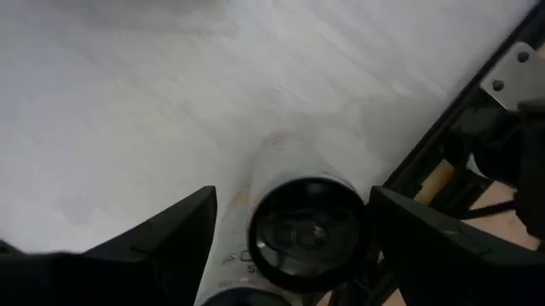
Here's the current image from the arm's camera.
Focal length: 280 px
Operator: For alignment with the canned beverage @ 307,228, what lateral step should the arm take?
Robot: Right 0.5 centimetres.
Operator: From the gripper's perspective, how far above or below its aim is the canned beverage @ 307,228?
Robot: Down 1.7 centimetres.
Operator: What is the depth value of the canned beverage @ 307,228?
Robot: 12.1 centimetres.
